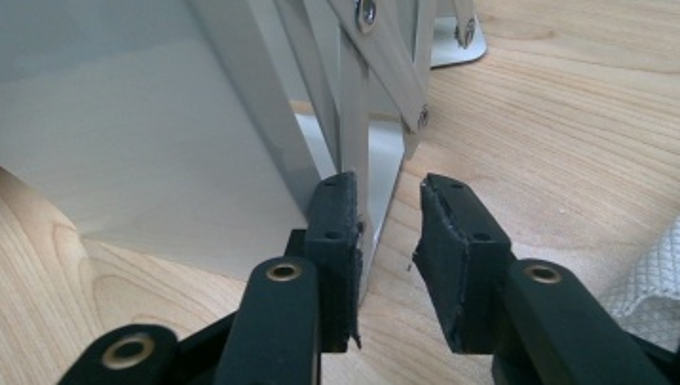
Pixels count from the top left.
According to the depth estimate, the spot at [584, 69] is 18.7 centimetres from the camera.
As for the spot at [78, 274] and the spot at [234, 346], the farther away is the spot at [78, 274].
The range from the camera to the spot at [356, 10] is 8.8 centimetres.
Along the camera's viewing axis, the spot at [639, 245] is 13.6 centimetres out.
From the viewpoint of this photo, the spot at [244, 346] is 5.6 centimetres away.
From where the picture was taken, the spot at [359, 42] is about 9.3 centimetres away.
